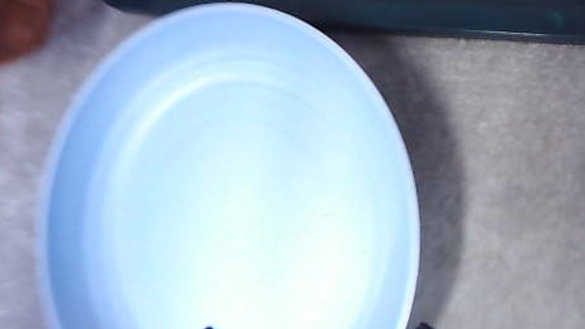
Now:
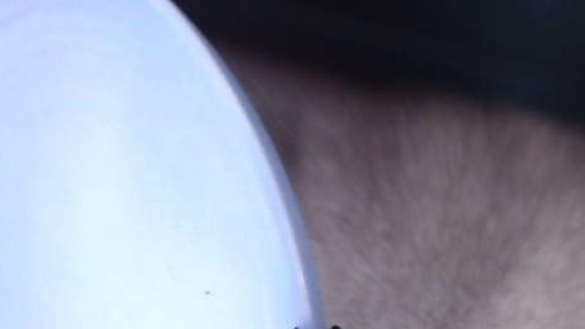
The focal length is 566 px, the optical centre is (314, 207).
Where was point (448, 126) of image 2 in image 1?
[439, 53]
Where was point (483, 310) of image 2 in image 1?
[482, 193]
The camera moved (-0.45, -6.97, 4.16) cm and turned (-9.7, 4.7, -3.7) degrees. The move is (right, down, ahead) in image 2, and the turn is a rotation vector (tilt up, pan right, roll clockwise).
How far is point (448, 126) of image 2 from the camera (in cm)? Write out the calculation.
Match in image 1: (439, 53)
Lens distortion: small
Without the rotation = (439, 53) rotated by (9.7, -4.7, 3.7) degrees = (410, -45)
Shift in y = -45 − 126 = -171 px
Pixels from centre = -45 − 207 = -252 px
Depth = (focal length × move down − pixels from centre × move ahead) ÷ shift = (566 × (-6.97) − (-252) × 4.16) ÷ (-171) = (-3945.02 − (-1048.32)) ÷ (-171) = -2896.7 ÷ (-171) = 16.9 cm
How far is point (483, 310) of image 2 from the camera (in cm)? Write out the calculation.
Match in image 1: (482, 193)
Lens distortion: small
Without the rotation = (482, 193) rotated by (9.7, -4.7, 3.7) degrees = (439, 107)
Shift in y = 107 − 310 = -203 px
Pixels from centre = 107 − 207 = -100 px
Depth = (focal length × move down − pixels from centre × move ahead) ÷ shift = (566 × (-6.97) − (-100) × 4.16) ÷ (-203) = (-3945.02 − (-416)) ÷ (-203) = -3529.02 ÷ (-203) = 17.4 cm
